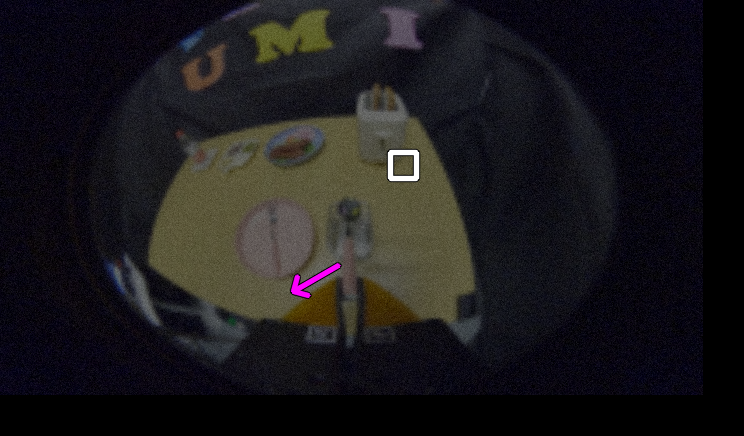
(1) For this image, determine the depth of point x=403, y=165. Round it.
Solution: approx. 20 in
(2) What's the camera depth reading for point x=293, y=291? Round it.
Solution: approx. 12 in
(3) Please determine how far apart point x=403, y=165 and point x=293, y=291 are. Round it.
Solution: approx. 18 in
